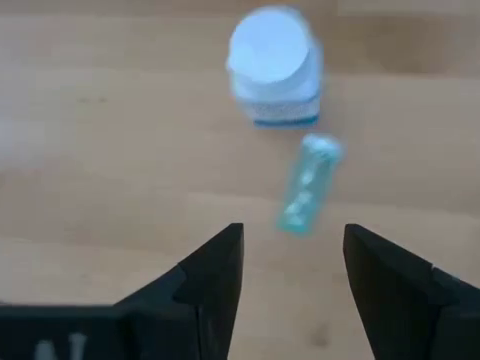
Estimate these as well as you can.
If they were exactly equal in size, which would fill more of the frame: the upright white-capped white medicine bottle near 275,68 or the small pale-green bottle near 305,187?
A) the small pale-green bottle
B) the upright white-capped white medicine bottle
B
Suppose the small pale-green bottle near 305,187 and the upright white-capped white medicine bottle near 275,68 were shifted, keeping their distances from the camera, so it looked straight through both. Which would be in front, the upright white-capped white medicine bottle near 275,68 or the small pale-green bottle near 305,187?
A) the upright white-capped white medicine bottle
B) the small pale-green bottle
A
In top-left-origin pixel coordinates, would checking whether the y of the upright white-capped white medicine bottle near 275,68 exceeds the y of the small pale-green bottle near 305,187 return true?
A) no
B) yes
A
